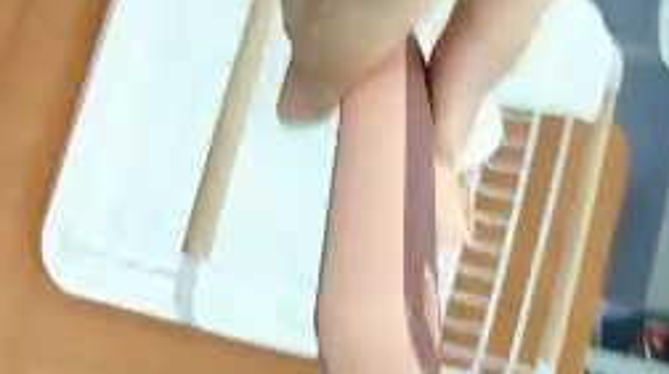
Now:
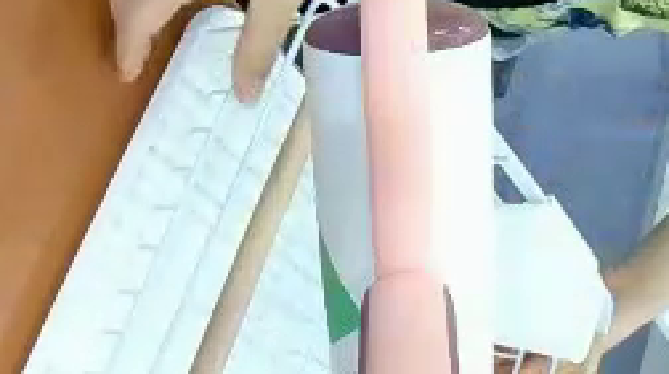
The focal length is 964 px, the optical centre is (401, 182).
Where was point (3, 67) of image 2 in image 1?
out of view
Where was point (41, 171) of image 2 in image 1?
out of view
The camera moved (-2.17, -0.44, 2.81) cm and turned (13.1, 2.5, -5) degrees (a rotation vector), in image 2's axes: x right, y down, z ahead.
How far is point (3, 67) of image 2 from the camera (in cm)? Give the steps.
In image 1: out of view, so can't triangulate
Depth ≈ 46.3 cm
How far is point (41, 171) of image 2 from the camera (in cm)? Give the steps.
In image 1: out of view, so can't triangulate
Depth ≈ 48.7 cm
